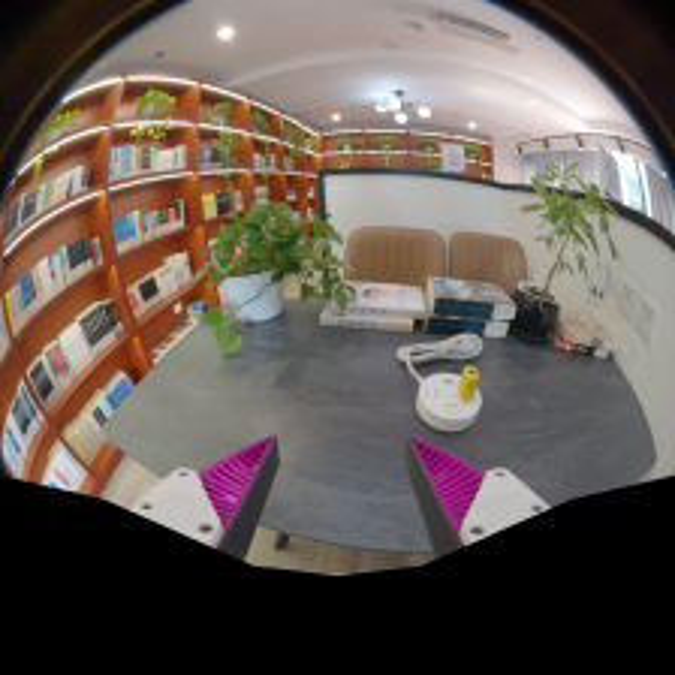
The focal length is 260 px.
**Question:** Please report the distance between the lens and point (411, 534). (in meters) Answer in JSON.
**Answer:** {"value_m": 0.216}

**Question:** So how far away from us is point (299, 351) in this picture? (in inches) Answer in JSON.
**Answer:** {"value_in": 21.0}

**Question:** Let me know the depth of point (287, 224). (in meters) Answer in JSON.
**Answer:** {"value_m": 0.546}

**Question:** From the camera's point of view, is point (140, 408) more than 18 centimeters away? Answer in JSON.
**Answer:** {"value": true}

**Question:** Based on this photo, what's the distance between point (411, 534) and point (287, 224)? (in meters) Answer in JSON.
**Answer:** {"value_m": 0.602}

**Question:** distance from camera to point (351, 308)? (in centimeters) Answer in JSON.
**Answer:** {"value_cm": 59.3}

